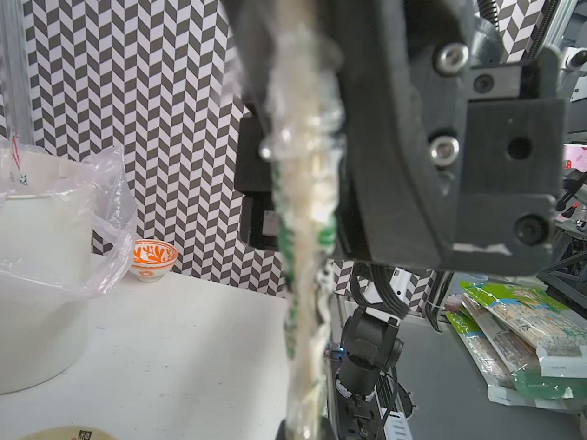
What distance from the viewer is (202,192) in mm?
708

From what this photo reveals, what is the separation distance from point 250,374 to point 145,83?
0.56 meters

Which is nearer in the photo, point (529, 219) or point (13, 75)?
point (529, 219)

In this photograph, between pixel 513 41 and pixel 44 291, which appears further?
pixel 513 41

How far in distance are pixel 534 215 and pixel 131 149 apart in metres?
0.74

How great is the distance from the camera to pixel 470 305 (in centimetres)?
70.1

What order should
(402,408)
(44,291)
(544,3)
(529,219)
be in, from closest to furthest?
1. (529,219)
2. (44,291)
3. (402,408)
4. (544,3)

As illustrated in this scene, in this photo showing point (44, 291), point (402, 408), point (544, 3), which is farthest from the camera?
point (544, 3)

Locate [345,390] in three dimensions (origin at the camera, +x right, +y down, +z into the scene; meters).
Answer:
(0.077, 0.239, 0.444)

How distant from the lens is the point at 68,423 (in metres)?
0.35

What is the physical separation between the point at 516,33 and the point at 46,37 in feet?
2.89

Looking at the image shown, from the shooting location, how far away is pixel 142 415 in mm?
376

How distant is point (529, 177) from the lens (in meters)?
0.09

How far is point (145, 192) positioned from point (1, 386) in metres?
0.43

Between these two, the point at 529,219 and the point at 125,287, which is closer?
the point at 529,219

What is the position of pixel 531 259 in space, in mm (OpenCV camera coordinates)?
(62, 10, 82)

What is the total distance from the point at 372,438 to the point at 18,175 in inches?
22.94

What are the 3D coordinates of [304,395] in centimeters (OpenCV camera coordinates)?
(0.2, 3.7, 6.6)

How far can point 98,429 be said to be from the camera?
334 mm

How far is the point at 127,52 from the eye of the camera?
63.3cm

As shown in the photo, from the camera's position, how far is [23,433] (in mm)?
326

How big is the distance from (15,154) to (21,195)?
17.5 centimetres

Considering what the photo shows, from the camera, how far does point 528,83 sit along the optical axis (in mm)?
98
